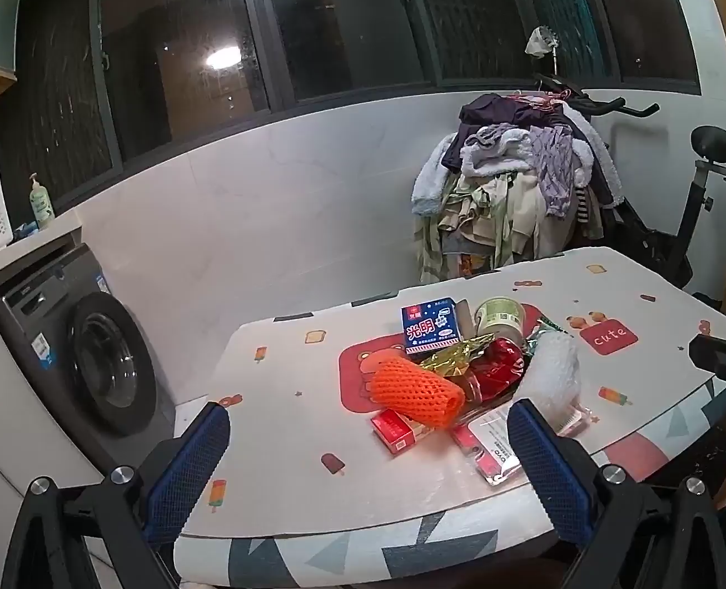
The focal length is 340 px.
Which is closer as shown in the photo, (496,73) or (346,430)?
(346,430)

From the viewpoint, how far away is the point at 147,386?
3.368 feet

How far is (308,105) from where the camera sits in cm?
124.2

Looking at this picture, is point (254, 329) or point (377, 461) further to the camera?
point (254, 329)

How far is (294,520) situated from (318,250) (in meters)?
1.12

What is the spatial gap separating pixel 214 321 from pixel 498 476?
124.0cm

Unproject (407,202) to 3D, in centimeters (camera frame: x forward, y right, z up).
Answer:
(140.0, 18.8, 38.9)

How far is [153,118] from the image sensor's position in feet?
3.58

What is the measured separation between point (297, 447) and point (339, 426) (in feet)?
0.22

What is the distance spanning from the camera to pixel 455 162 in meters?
1.10

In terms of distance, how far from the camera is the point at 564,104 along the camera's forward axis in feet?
3.04

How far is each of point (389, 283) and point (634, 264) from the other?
1.02 meters

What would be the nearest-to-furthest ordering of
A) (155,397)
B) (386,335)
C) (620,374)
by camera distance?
(620,374)
(386,335)
(155,397)

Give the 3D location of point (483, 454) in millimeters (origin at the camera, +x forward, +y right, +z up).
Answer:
(343, 137, -182)

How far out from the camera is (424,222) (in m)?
1.33

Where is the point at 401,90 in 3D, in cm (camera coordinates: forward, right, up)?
(130.2, 16.7, 89.3)

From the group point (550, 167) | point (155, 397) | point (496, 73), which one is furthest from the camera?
point (496, 73)

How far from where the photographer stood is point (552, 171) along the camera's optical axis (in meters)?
0.89

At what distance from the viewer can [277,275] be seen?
1329 millimetres

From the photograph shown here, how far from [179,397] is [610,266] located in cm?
166.2

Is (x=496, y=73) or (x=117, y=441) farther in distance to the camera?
(x=496, y=73)

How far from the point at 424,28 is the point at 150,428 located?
6.777 feet

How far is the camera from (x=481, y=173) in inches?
39.79
